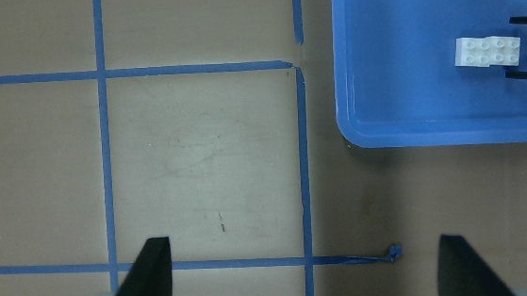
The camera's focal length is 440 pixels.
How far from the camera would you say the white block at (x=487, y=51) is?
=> 49.4 centimeters
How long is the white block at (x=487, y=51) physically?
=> 6.8 centimeters
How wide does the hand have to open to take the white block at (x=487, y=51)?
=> 3.3 centimeters
